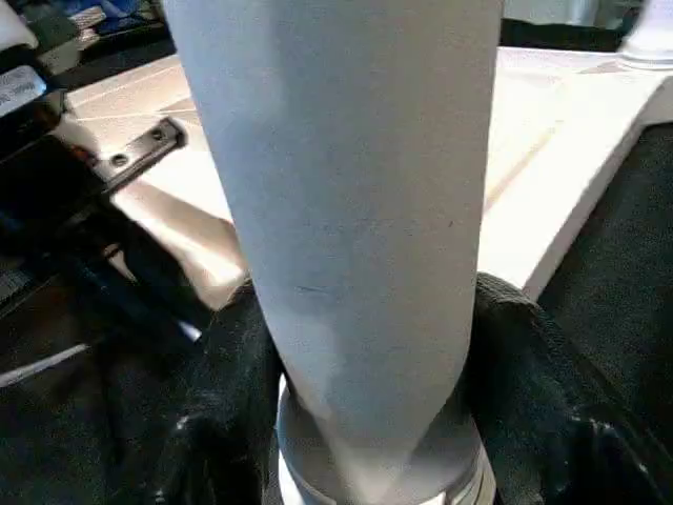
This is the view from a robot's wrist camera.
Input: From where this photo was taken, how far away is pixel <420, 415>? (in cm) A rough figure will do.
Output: 8 cm.
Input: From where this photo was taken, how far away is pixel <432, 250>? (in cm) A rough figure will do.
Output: 6 cm.
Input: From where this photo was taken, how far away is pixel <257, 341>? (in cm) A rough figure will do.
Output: 8 cm.
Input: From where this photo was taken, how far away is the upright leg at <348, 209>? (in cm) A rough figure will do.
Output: 6 cm.
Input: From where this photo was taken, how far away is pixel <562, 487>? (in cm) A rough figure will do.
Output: 6 cm.
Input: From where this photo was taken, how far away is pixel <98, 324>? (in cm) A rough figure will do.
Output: 23 cm.
